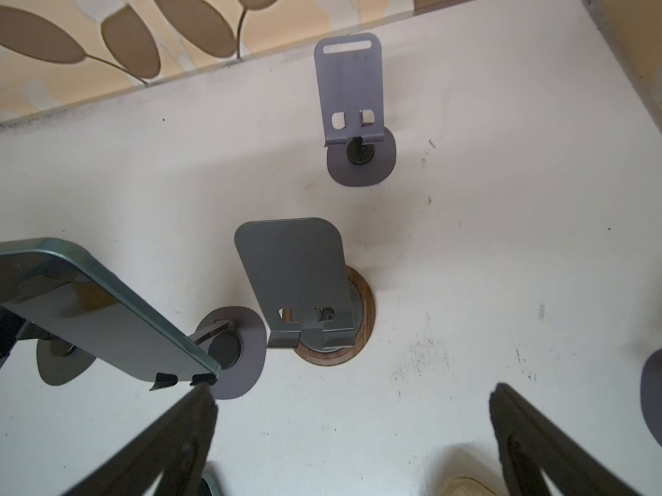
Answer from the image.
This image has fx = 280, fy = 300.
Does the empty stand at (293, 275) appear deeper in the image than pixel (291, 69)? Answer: No.
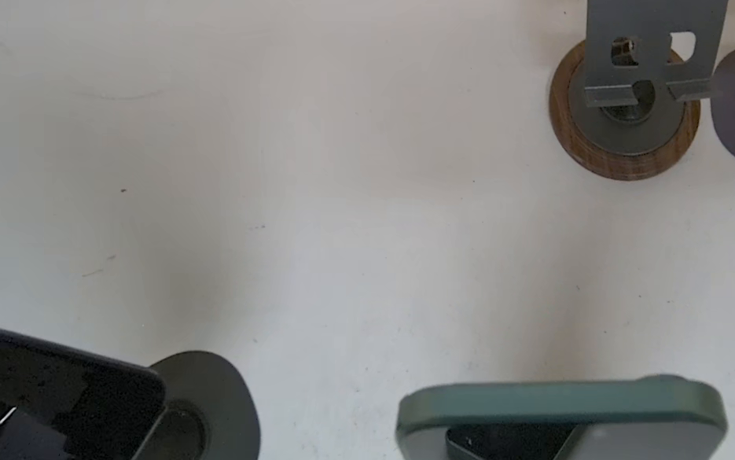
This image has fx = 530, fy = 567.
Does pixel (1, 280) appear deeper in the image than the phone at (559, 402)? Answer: Yes.
